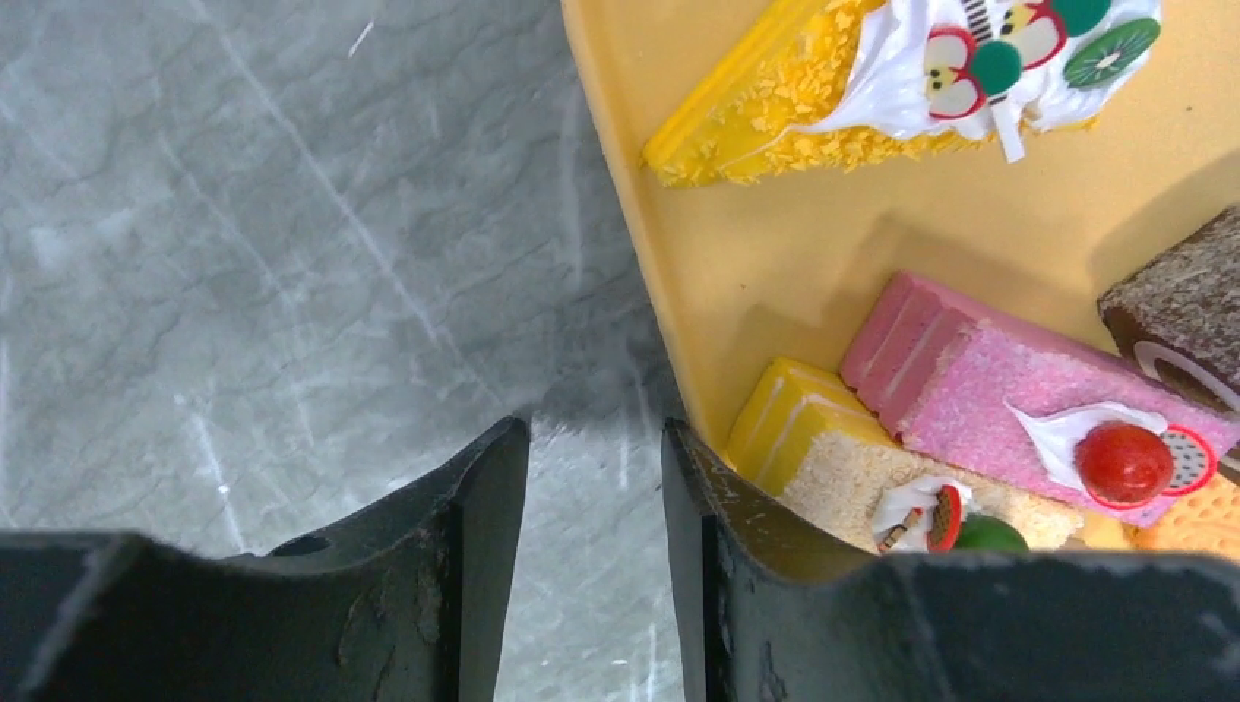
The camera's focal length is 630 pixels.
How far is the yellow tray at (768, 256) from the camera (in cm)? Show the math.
Physical size: about 12.3 cm
Edges: (629, 225), (1198, 225)
Apparent size = 1198 - 629 = 569 px
Distance from the camera = focal length * physical size / apparent size = 630 * 12.3 / 569 = 13.6 cm
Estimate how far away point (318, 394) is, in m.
0.14
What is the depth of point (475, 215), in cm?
13.1
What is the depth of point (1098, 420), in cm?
11.3
